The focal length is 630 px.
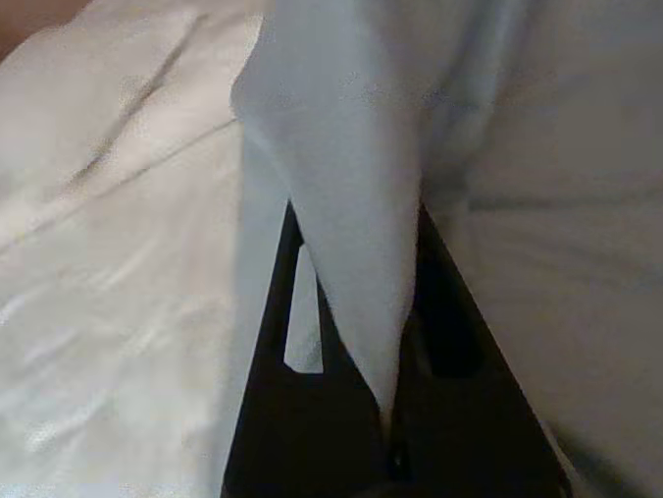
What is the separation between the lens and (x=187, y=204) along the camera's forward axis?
1.02m

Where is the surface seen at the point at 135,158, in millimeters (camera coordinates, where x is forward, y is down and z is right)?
(1132, -165, -361)

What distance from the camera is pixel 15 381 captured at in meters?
1.04

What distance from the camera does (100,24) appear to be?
4.245 feet

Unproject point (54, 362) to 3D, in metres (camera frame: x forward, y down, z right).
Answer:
(1.002, 0.181, -0.446)

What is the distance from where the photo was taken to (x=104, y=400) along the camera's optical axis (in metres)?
0.86

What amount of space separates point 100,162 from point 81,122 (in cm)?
8.0

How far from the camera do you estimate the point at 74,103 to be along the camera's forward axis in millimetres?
1141

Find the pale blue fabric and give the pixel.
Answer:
[356, 100]

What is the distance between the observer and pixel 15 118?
1236 mm

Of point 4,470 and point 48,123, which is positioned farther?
point 48,123

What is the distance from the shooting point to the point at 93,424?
0.85 meters

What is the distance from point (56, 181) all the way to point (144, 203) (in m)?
0.17

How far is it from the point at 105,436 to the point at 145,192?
1.536ft

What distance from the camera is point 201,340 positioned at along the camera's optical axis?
2.662 feet

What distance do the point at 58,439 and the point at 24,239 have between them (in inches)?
23.41

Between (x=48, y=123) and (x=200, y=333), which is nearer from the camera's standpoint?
(x=200, y=333)

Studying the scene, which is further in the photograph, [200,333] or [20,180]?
[20,180]
